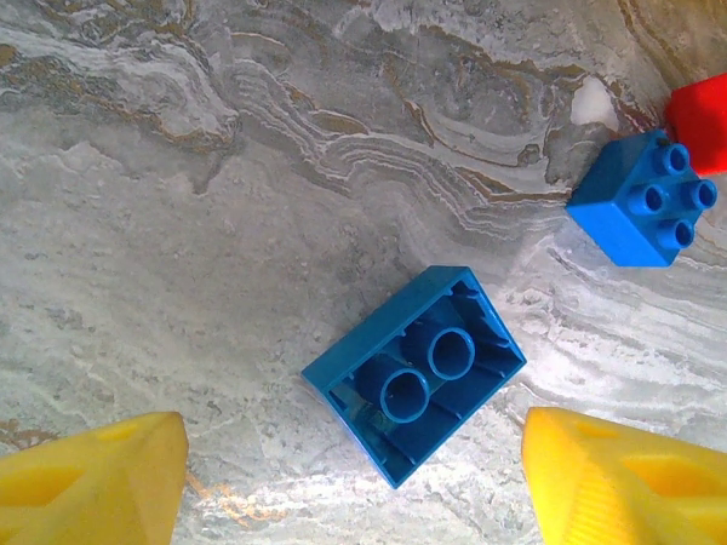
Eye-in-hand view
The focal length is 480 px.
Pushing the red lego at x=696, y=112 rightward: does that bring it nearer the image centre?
No.
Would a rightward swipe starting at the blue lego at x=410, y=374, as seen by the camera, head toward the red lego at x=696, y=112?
Yes.
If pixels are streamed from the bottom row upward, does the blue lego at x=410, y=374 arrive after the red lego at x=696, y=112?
No.
